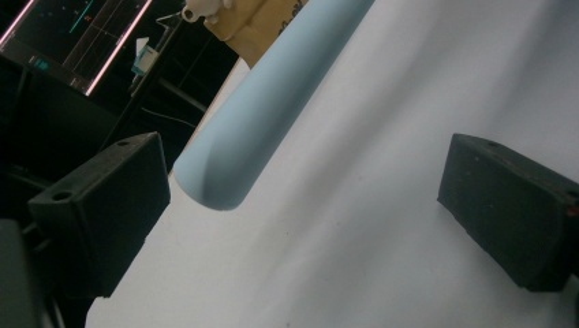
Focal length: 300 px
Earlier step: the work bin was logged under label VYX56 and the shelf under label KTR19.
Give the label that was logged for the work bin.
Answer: VYX56
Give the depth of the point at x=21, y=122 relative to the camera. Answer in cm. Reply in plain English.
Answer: The camera is 146 centimeters from the point at x=21, y=122.
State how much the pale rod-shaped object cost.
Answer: I can't tell its price from the photo.
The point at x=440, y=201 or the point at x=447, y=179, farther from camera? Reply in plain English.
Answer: The point at x=440, y=201 lies farther out.
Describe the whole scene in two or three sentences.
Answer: A smooth, pale blue rod-like object extends over a whitish surface between two dark gripper fingers. Behind it, at the top left, are a brown cardboard-like item and a small pale object. The background on the left is dark, with a screen-like area showing thin bright lines.
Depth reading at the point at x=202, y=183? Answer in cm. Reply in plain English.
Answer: Approximately 10 centimeters.
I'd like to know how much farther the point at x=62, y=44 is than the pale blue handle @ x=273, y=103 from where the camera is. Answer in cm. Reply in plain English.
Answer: About 117 centimeters.
